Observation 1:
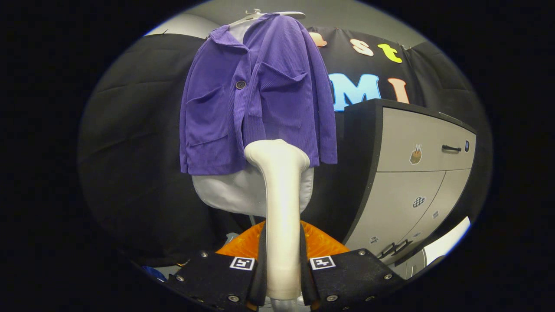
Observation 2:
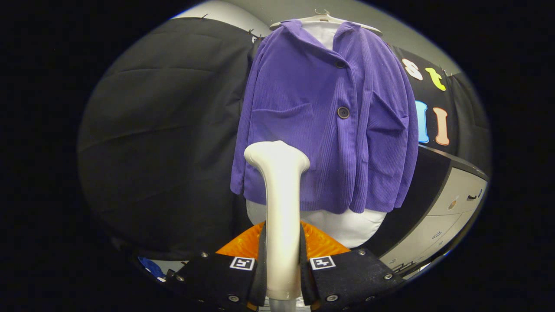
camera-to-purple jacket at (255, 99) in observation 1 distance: 23 cm
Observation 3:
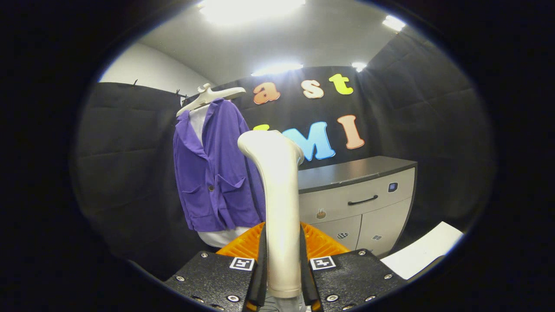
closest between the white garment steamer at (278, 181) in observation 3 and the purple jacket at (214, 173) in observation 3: the white garment steamer
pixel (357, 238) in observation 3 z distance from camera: 41 cm
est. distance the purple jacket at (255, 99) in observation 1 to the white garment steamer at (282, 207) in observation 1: 21 cm
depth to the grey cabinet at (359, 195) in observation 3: 40 cm
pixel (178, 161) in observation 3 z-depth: 49 cm
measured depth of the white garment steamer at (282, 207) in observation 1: 12 cm
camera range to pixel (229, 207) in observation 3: 45 cm
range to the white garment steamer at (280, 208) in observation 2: 12 cm
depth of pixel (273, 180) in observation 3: 14 cm
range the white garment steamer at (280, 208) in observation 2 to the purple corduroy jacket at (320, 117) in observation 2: 18 cm
